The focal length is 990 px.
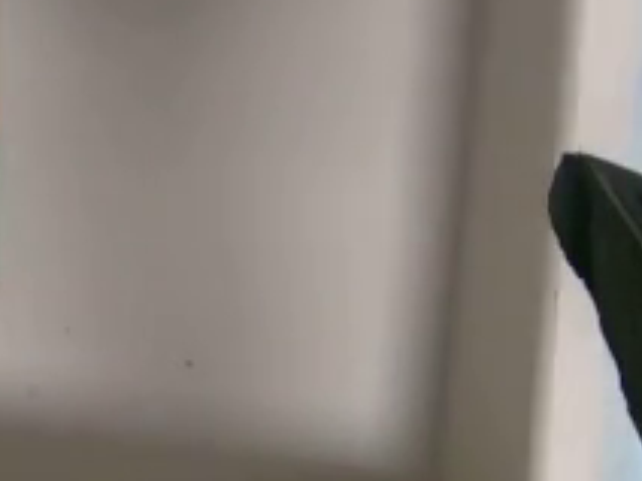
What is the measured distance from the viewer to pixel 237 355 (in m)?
0.468

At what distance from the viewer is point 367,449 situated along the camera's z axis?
1.536 feet

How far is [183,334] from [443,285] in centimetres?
12.0

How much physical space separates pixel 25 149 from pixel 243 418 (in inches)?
6.46

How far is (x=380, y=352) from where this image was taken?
0.470m

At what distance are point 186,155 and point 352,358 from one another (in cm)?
12.1

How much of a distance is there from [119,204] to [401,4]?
0.523 ft

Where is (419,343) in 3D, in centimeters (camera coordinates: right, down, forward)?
(4.2, 4.6, 46.8)

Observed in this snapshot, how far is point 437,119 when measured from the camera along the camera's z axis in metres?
0.469

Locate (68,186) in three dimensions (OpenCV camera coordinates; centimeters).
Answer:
(-12.1, -2.6, 46.3)

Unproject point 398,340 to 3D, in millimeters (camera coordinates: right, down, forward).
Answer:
(33, 45, 470)

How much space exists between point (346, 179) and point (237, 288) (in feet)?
0.234

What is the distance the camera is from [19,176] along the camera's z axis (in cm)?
46.1

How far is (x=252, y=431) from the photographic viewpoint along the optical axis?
0.467 m

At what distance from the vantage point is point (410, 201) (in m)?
0.470

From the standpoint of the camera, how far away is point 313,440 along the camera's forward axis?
46.8 cm

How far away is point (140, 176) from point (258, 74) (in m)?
0.073

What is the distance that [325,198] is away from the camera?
0.470 m
